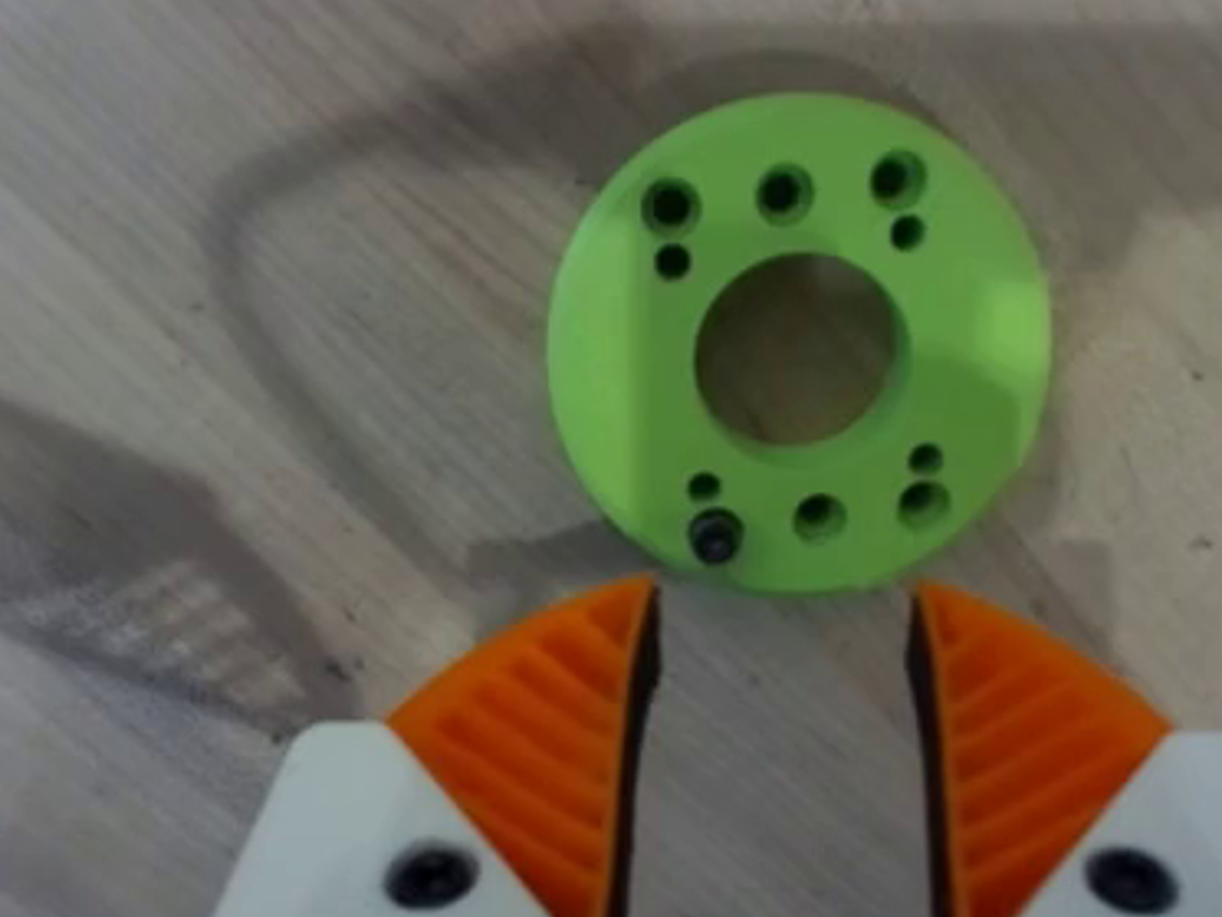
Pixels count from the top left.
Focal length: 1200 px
Width-wise, the green disc comes in at 88 millimeters.
The vector from the green disc at pixel column 960, row 330 to the dark screw at pixel column 717, row 534 has a length of 56 millimeters.
